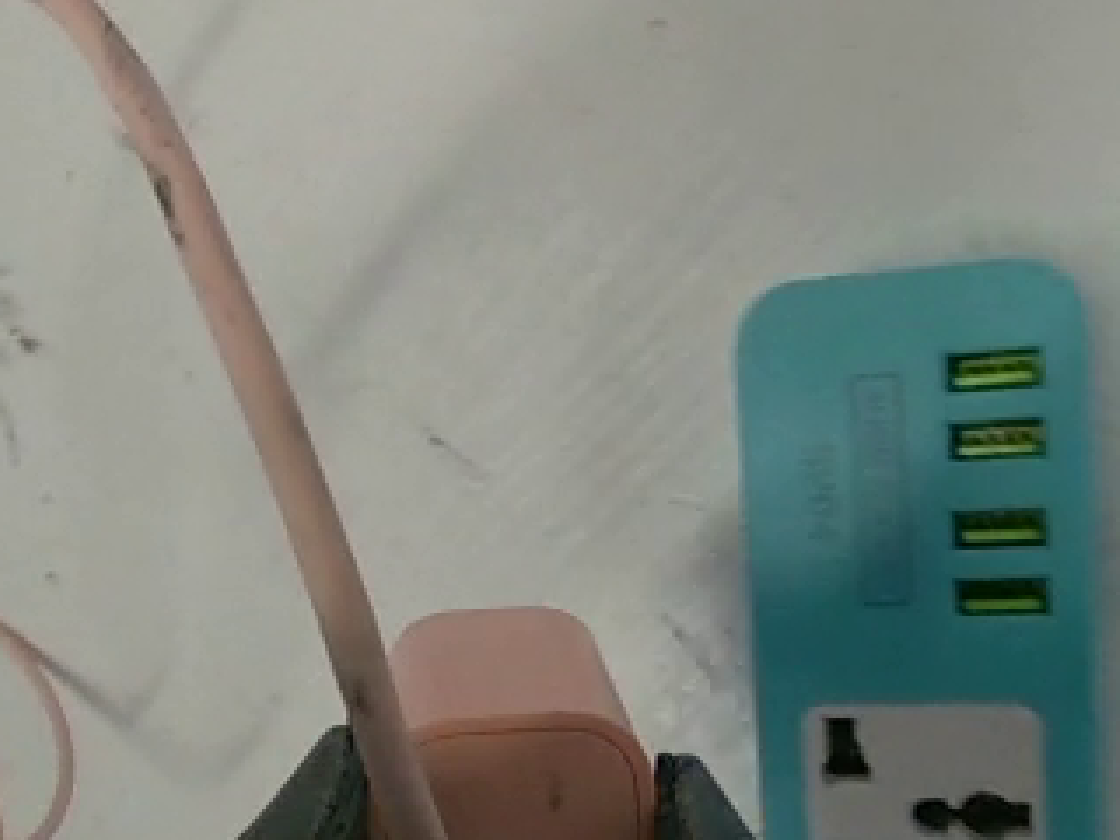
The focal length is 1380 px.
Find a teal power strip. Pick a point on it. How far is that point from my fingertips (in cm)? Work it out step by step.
Where the fingertips would meet: at (538, 781), depth ≈ 14.9 cm
Teal power strip: at (915, 400), depth ≈ 19.2 cm
Ahead = object depth - fingertip depth = 19.2 - 14.9 = 4.3 cm
Right of the fingertips ≈ 5.1 cm
Down from the fingertips ≈ -4.8 cm
Total distance = √(ahead² + right² + down²) = √(4.3² + 5.1² + (-4.8)²) = 8.2 cm
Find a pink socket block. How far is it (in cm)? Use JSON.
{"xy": [540, 768], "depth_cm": 13.3}
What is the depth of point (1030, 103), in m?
0.209
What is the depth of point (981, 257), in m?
0.215
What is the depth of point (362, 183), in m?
0.251
